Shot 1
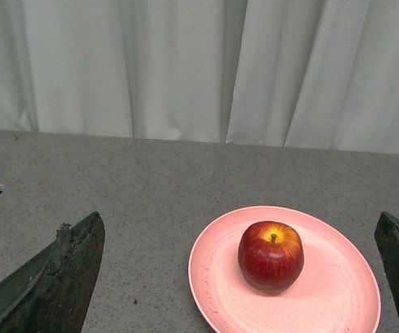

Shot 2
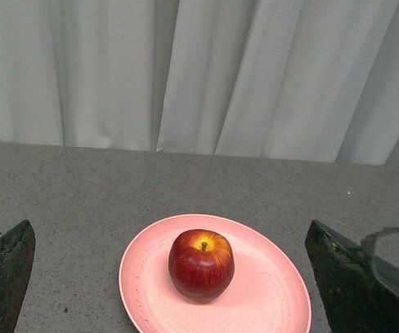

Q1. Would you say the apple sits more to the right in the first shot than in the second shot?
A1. yes

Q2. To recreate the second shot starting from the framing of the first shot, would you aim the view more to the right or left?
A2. right

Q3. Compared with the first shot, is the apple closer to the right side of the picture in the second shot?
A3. no

